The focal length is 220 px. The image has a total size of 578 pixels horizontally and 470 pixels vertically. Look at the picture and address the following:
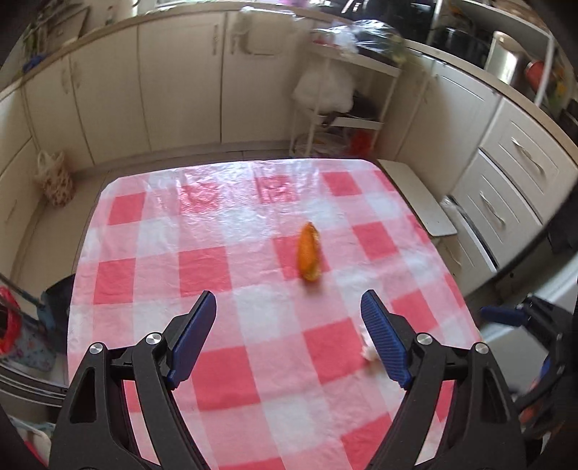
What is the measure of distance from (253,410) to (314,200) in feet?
0.886

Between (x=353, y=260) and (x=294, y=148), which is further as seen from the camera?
(x=294, y=148)

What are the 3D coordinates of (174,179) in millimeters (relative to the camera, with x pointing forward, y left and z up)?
(301, 172, 85)

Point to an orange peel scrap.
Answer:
(308, 251)

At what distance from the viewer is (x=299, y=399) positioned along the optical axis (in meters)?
0.156

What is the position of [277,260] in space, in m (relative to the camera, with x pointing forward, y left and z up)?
(0.247, 0.011, -0.029)

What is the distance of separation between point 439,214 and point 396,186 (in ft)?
0.617

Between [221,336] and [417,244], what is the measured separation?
28.5cm

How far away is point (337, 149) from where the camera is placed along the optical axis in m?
0.997

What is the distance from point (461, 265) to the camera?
597mm

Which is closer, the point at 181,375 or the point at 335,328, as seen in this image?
the point at 181,375

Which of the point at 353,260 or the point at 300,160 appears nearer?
the point at 353,260

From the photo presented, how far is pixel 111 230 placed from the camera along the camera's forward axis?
227mm

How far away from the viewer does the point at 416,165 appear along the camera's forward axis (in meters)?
0.786

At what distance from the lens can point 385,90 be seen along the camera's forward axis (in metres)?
0.787

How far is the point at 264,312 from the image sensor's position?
0.681 feet

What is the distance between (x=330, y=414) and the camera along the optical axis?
0.148 m

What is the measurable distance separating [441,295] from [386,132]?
918 mm
